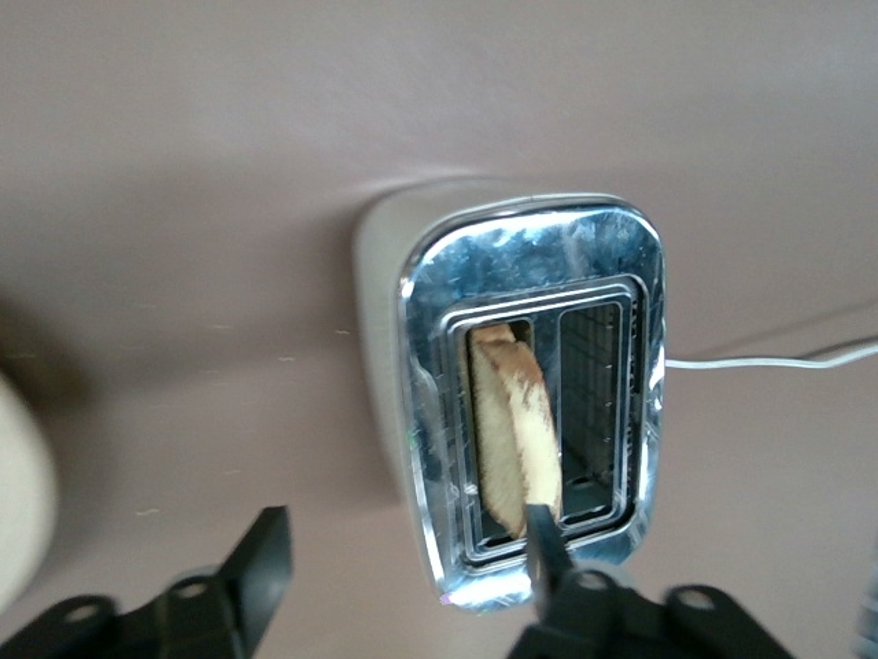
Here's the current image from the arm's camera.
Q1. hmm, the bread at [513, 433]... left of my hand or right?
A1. Right

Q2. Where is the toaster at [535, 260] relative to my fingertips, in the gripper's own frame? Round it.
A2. Right by 6 centimetres; up by 8 centimetres; forward by 11 centimetres

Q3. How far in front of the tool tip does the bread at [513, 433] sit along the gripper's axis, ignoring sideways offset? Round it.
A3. 10 centimetres

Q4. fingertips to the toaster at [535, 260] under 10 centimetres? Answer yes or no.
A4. No

